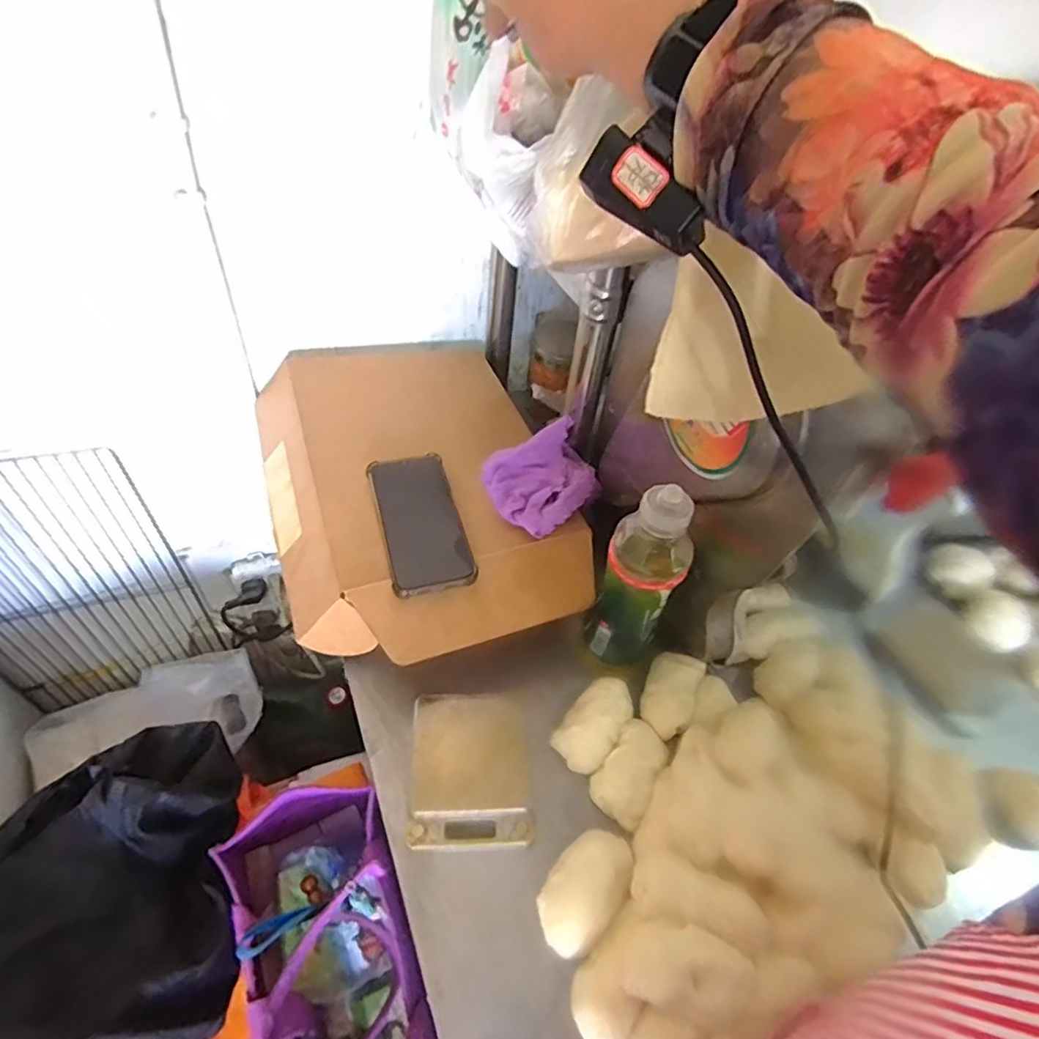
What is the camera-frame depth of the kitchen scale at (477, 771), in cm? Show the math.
Opposite edges: (469, 695), (469, 847)
True size across the line of sight ≈ 13.2 cm
Size in pixels = 847 − 695 = 152 px
Focal length ≈ 590 px
Distance = focal length × true size ÷ size in pixels = 590 × 13.2 ÷ 152 = 51.2 cm
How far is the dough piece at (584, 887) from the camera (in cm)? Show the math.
Opposite edges: (621, 836), (549, 946)
True size across the line of sight ≈ 10.2 cm
Size in pixels = √((621 − 549)² + (946 − 836)²) = 131 px
Distance = focal length × true size ÷ size in pixels = 590 × 10.2 ÷ 131 = 45.9 cm
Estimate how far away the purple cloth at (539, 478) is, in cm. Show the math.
Opposite edges: (498, 514), (590, 465)
True size across the line of sight ≈ 11.1 cm
Size in pixels = √((590 − 498)² + (514 − 465)²) = 104 px
Distance = focal length × true size ÷ size in pixels = 590 × 11.1 ÷ 104 = 63.0 cm
